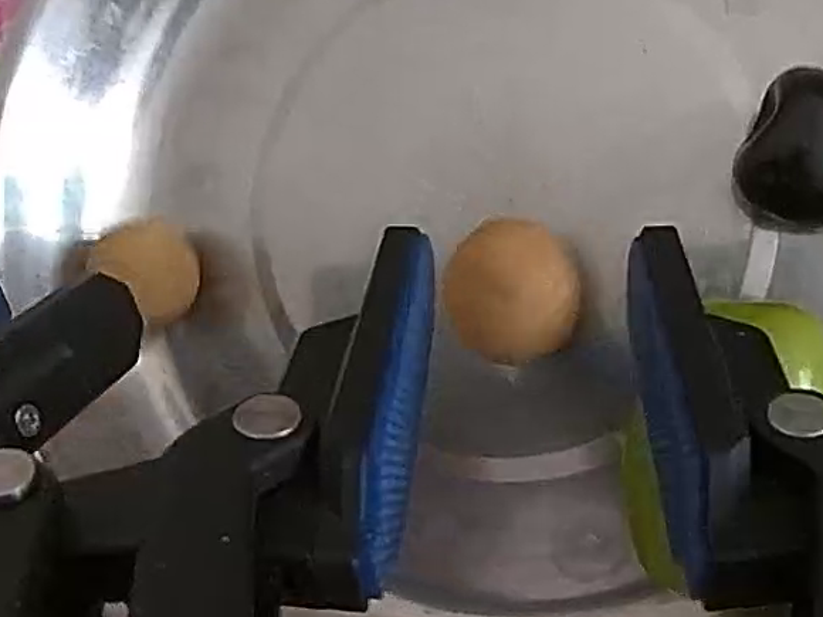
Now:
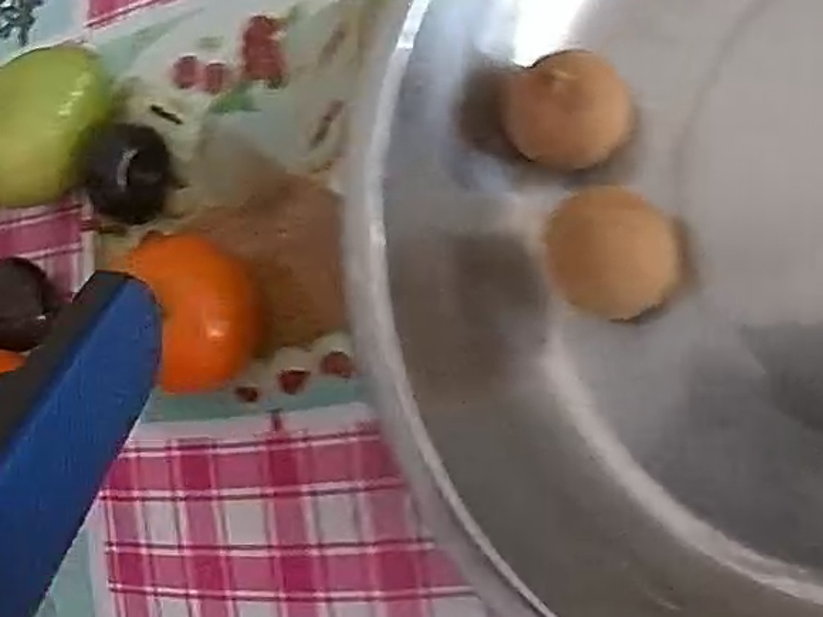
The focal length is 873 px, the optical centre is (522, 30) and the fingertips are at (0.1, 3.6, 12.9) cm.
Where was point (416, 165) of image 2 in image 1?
[26, 256]
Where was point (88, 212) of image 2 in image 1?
out of view
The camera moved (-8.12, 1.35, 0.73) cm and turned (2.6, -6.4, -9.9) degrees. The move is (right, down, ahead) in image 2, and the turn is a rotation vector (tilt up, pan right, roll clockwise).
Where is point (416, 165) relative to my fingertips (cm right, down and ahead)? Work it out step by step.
Same point in image 1: (26, 256)
Lens distortion: too large to triangulate
Depth ≈ 17.8 cm
Right of the camera = (x − centre x) × depth / focal length = (416 − 522) × 17.8 / 873 = -2.2 cm
Down from the camera = (y − centre y) × depth / focal length = (165 − 30) × 17.8 / 873 = 2.8 cm
From the fingertips = (right, down, depth) − fingertips = (-2.2, 2.8, 17.8) − (0.1, 3.6, 12.9) = (-2.3, -0.8, 4.9) cm
If I closed now, would that point be between the fingertips? no
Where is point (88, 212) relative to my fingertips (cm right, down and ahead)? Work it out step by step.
Same point in image 1: out of view, so can't triangulate
Depth ≈ 22.8 cm
Right of the camera ≈ -12.6 cm
Down from the camera ≈ 5.3 cm
From the fingertips = (right, down, depth) − fingertips = (-12.6, 5.3, 22.8) − (0.1, 3.6, 12.9) = (-12.7, 1.7, 9.9) cm
If I closed now, would that point be between the fingertips? no
